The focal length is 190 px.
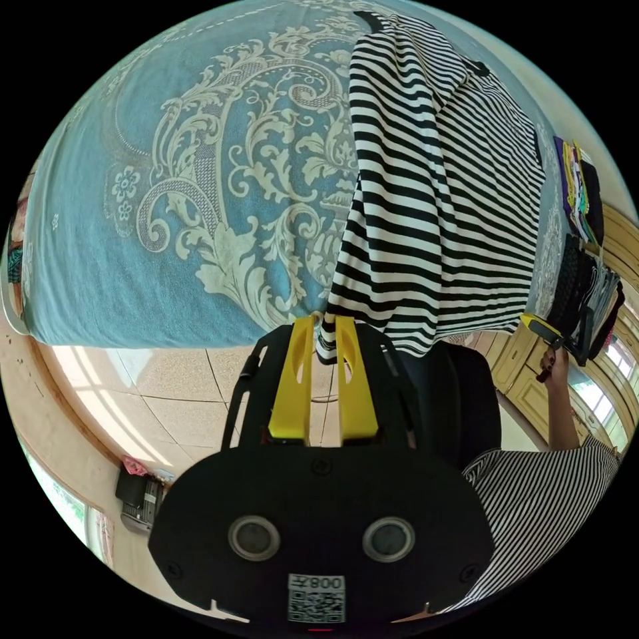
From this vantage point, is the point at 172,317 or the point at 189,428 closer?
the point at 172,317

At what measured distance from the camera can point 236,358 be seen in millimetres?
726

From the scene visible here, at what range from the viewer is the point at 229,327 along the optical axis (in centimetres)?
15.3

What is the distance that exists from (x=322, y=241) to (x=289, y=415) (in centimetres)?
12.6

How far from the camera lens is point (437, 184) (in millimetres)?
126

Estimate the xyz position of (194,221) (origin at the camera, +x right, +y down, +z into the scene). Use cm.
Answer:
(-9.7, -7.8, 10.9)

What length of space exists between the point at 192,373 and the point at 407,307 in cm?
90.6

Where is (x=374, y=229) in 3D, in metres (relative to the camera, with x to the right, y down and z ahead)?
(0.040, -0.074, 0.131)

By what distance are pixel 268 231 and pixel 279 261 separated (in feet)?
0.082

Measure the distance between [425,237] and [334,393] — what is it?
3.048ft

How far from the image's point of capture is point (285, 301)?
6.07 inches

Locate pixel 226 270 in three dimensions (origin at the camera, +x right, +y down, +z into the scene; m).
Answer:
(-0.076, -0.042, 0.132)

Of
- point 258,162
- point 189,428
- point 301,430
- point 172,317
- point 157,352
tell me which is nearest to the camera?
point 301,430

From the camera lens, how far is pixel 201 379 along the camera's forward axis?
74.3cm

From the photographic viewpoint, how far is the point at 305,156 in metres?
0.108

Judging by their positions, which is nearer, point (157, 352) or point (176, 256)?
point (176, 256)

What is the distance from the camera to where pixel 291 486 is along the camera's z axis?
0.041 meters

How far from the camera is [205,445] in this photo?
1.024 metres

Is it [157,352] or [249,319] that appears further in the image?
[157,352]

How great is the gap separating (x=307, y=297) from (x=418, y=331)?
0.449 ft

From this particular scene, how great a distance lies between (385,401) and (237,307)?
0.433 ft

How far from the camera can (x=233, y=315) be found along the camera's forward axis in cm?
14.9

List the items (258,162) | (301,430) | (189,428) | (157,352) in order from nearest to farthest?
(301,430) < (258,162) < (157,352) < (189,428)
